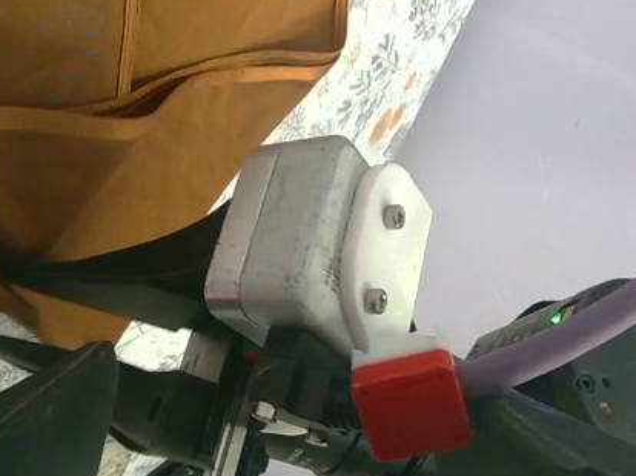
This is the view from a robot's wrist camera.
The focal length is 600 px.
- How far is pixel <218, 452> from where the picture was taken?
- 16.8 cm
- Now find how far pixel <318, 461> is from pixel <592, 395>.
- 9.4 cm
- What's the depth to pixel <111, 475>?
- 43.6 cm
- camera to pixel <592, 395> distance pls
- 14.6 cm
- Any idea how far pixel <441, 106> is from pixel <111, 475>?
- 52.9 cm
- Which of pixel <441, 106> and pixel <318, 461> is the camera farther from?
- Pixel <441, 106>
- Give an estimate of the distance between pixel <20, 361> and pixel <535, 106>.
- 61.4 cm
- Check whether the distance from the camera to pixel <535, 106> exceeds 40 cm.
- Yep
